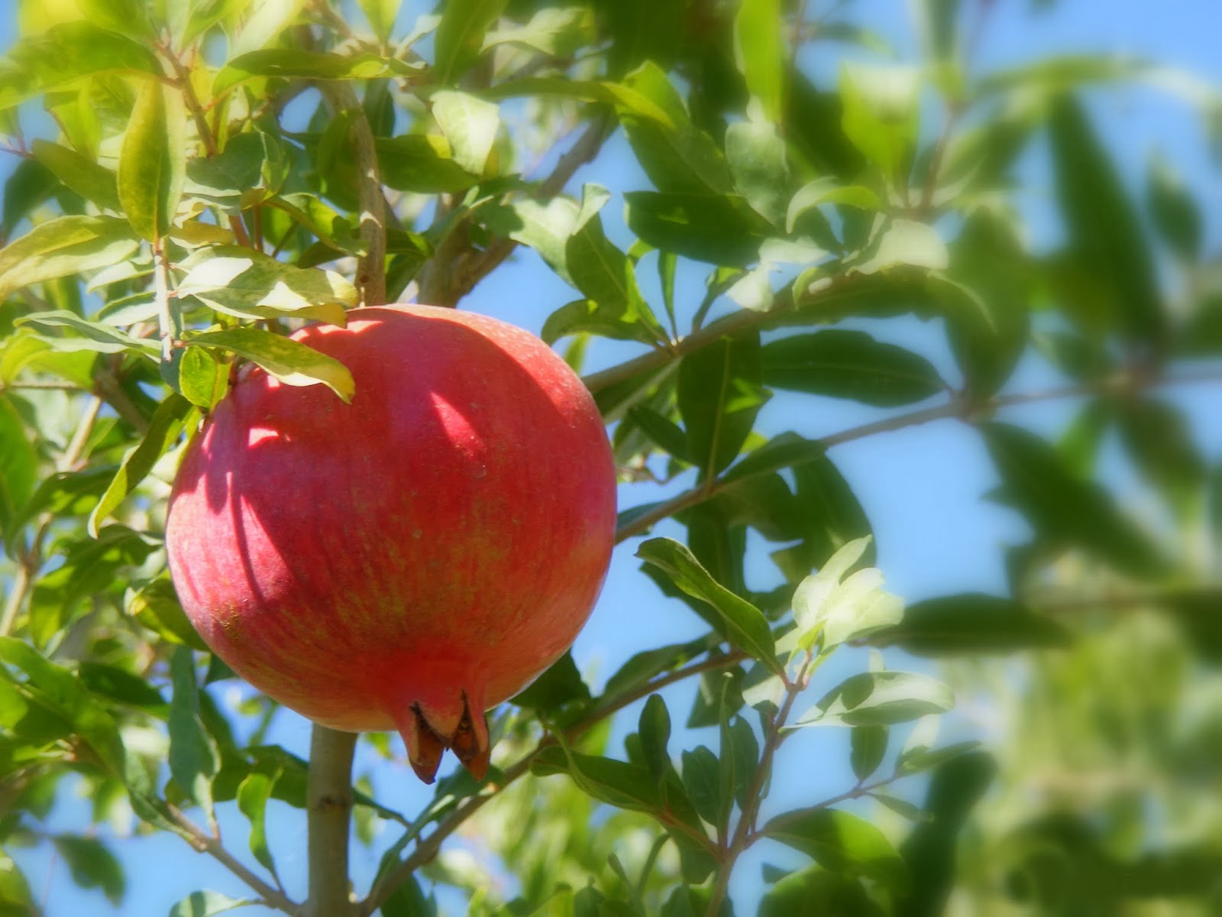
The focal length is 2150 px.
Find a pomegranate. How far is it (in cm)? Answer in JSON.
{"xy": [397, 526], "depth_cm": 44.6}
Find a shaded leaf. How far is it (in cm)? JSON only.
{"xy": [971, 627], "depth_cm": 52.7}
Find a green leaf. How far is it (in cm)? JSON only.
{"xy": [1110, 235], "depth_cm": 43.2}
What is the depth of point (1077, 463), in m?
0.49
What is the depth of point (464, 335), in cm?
47.5
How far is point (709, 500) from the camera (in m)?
0.59
